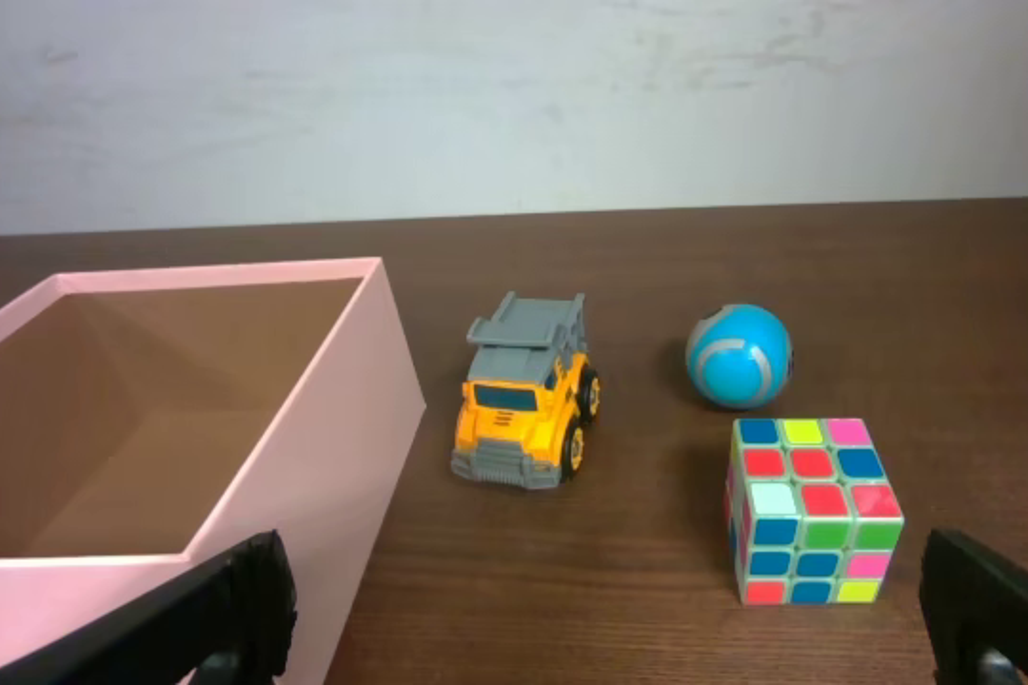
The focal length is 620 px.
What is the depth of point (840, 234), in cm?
54.0
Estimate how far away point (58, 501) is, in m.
0.329
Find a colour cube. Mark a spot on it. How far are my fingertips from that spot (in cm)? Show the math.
Where the fingertips would meet: pixel (589, 567), depth: about 9.5 cm
Colour cube: pixel (810, 501), depth: about 23.5 cm
Ahead = object depth - fingertip depth = 23.5 - 9.5 = 14.0 cm
Right of the fingertips: about 8.4 cm
Down from the fingertips: about 2.7 cm
Distance = sqrt(ahead^2 + right^2 + down^2) = sqrt(14.0^2 + 8.4^2 + 2.7^2) = 16.5 cm
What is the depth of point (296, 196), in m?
0.623
